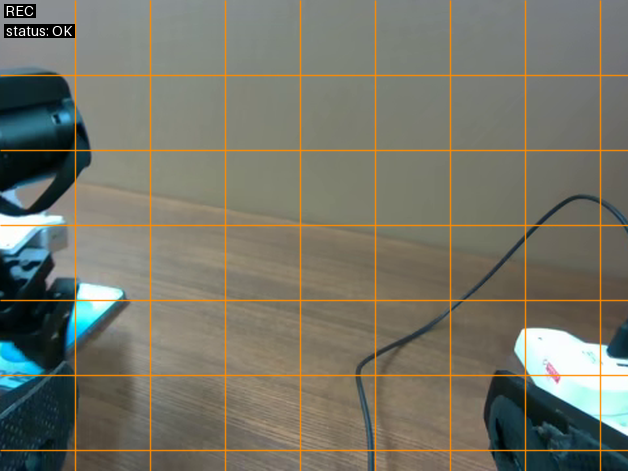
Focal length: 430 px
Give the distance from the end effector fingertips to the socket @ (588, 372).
12.1 inches.
